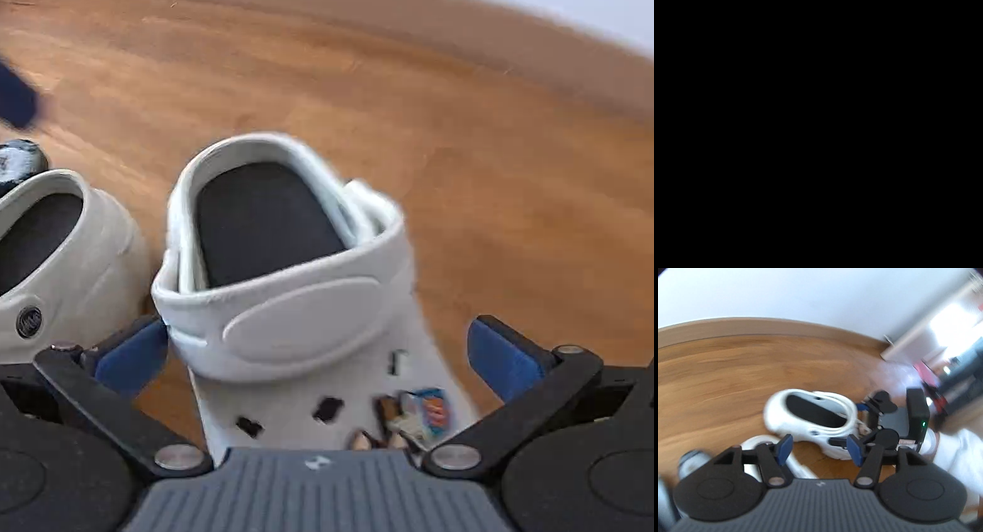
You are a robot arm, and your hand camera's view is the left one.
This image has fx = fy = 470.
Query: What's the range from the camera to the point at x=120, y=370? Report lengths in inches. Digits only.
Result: 3.9
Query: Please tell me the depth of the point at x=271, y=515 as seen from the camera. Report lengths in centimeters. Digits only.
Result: 5.2
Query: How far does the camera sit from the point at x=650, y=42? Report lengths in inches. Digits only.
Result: 10.3
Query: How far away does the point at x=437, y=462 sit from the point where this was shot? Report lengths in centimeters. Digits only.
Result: 6.2
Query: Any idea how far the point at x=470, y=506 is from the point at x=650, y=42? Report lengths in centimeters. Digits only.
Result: 36.8
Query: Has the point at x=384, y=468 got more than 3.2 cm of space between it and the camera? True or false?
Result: True.
